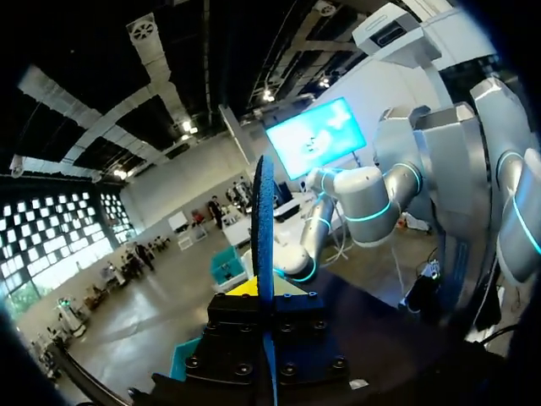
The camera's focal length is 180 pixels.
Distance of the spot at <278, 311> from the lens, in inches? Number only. 2.8
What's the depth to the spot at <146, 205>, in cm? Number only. 769.1
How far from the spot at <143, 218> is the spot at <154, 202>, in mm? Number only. 1124
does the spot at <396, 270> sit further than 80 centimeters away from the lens Yes.
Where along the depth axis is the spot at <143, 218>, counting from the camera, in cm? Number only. 769.2
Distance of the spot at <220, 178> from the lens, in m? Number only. 8.089
